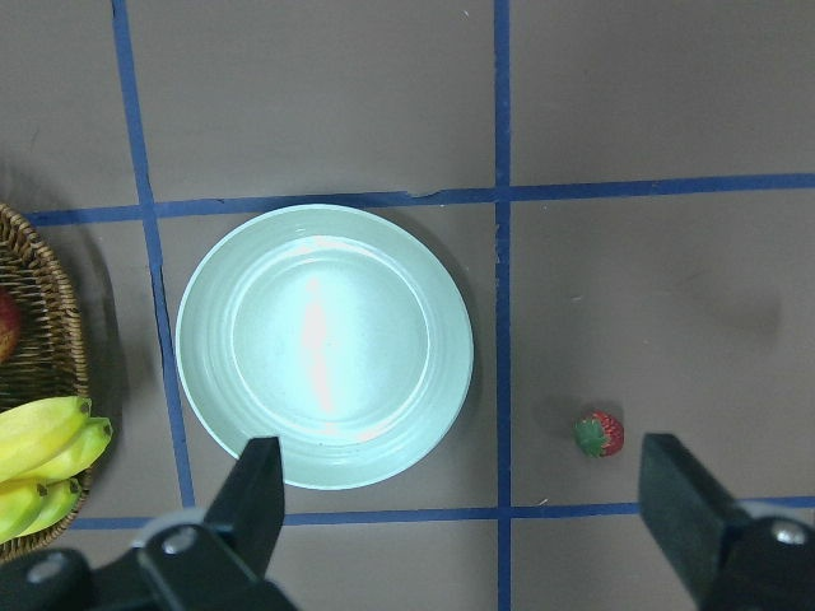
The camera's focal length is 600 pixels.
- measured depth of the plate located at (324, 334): 41cm
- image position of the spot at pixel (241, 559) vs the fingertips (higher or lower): Lower
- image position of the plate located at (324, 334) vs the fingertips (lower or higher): Higher
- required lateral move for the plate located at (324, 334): Left
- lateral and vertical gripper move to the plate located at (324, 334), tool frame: 8cm left, then 4cm down
